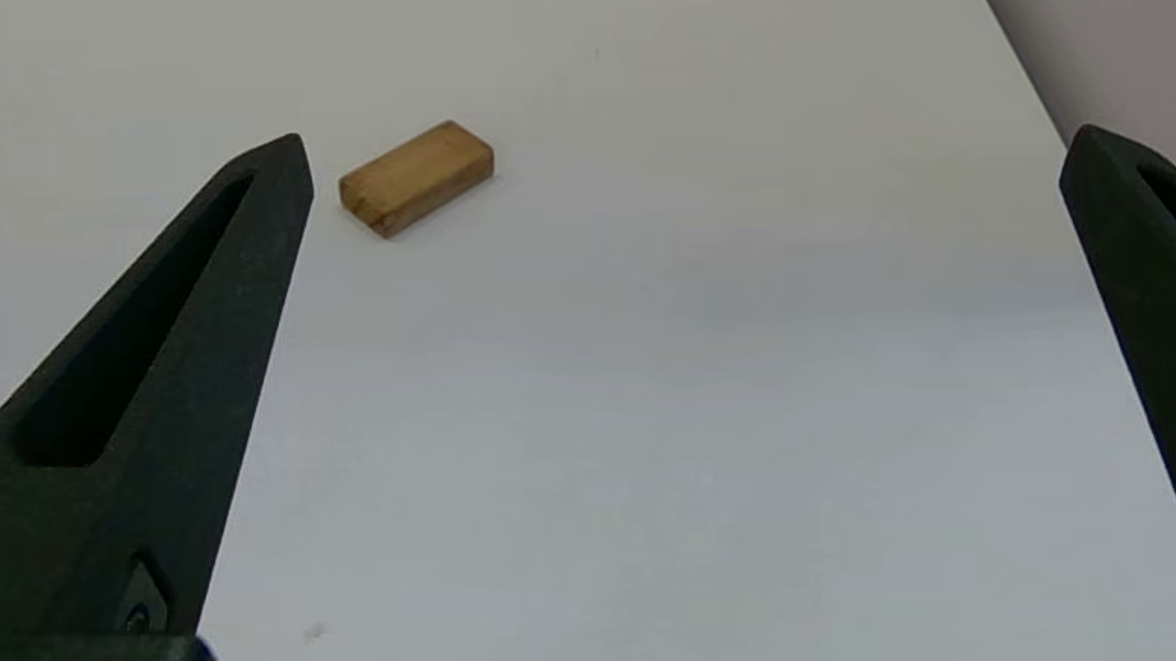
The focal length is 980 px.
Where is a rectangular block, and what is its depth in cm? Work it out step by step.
Position in the image: (405, 184)
Endpoints: (354, 214), (478, 138)
Span in the image = sqrt((478 - 354)^2 + (214 - 138)^2) = 145 px
Actual span: about 6.1 cm
Depth = focal length * actual span / span in the image = 980 * 6.1 / 145 = 41.2 cm
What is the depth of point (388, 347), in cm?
34.1
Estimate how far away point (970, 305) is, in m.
0.374
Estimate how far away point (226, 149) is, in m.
0.421
